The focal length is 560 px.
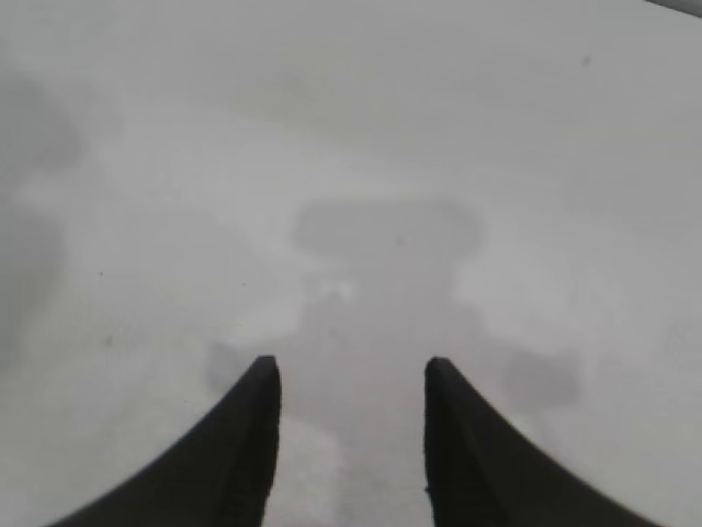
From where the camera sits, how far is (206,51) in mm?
286

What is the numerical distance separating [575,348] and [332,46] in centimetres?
18.8

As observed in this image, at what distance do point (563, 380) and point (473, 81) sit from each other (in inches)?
5.88

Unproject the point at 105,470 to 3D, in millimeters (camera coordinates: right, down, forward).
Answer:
(-119, 105, 272)

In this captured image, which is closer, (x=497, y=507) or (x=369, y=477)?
(x=497, y=507)

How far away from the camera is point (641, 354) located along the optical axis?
0.26 metres

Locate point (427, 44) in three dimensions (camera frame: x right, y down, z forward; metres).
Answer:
(0.036, -0.103, 0.281)

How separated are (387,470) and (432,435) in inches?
6.63

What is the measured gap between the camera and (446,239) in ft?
0.89

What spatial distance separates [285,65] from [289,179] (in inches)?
2.29

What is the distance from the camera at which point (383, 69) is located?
0.921 feet

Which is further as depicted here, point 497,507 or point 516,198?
point 516,198

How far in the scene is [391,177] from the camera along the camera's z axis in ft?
0.91

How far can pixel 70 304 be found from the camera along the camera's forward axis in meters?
0.28

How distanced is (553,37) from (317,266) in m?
0.16

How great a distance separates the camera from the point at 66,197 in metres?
0.28

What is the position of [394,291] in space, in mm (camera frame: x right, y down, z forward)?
(19, 19, 272)

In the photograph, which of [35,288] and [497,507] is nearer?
[497,507]

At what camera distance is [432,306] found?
270mm

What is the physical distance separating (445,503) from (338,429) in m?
0.17

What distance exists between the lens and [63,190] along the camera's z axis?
0.28 m
